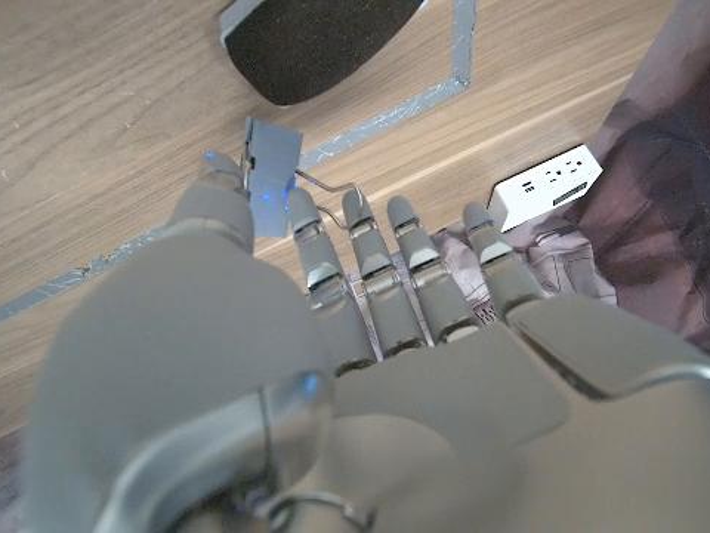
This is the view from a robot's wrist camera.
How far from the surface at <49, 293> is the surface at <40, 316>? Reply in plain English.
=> Straight line: 47 millimetres.
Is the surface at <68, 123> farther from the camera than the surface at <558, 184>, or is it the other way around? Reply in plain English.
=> The surface at <558, 184> is deeper.
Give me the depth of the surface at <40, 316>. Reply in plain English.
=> It's roughly 367 millimetres from the lens.
